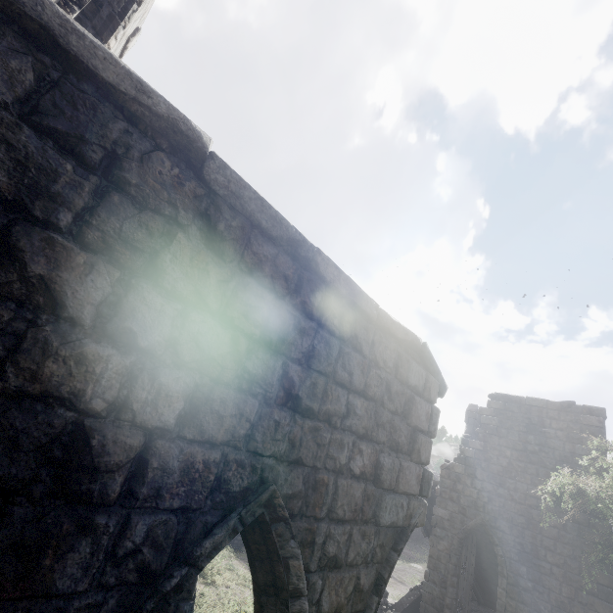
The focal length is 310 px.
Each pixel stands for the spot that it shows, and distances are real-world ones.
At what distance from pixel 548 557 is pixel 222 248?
55.9 ft

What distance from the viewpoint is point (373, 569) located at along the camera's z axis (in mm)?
3528

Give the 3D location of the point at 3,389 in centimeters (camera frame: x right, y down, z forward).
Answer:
(-143, 39, 147)

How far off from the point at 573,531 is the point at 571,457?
8.64 ft

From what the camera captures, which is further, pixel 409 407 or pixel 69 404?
pixel 409 407

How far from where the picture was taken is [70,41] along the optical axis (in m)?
1.70

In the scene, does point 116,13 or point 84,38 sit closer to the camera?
point 84,38

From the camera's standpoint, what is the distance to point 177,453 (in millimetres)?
2034

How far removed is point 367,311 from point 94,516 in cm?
287

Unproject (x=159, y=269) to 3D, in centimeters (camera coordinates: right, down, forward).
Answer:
(-94, -23, 201)

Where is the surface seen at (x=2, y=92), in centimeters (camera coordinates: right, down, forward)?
(-147, -103, 152)

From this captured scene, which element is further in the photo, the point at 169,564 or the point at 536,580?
the point at 536,580

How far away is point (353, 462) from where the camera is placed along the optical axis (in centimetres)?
335

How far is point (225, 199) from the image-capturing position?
7.79 ft

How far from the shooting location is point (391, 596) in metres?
16.3

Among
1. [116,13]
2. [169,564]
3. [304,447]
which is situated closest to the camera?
[169,564]

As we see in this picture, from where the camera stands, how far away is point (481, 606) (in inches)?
625

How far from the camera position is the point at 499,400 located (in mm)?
15272

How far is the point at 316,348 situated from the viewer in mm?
3023

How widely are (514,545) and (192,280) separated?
1705cm

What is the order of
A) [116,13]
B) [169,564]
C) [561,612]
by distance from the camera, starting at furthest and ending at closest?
[561,612] → [116,13] → [169,564]

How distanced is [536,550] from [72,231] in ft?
58.2

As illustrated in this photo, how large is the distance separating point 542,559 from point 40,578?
55.7 feet
